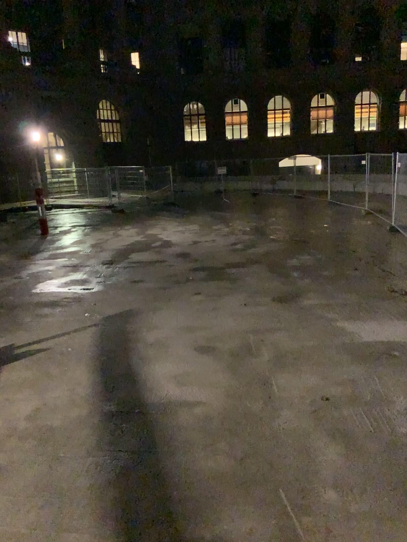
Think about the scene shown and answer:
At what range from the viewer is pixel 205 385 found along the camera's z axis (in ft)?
13.5

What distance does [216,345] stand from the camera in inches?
195

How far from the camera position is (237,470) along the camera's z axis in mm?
3049

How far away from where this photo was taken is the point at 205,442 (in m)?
3.33

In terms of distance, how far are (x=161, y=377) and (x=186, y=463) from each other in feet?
4.09

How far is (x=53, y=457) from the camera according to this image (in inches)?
129

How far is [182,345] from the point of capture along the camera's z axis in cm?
498

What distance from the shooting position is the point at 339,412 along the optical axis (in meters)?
3.60

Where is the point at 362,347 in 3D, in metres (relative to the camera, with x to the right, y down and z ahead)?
(1.66, 0.85, 4.67)

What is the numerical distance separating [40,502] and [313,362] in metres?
2.69

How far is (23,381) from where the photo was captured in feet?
14.3

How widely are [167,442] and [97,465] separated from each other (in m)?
0.52

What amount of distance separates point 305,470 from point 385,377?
148 cm

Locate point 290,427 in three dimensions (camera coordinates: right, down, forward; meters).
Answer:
(0.67, 1.25, 3.45)

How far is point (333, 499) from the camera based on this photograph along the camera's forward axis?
2.77 metres

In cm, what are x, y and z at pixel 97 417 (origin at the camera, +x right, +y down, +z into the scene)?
(-87, 126, 371)
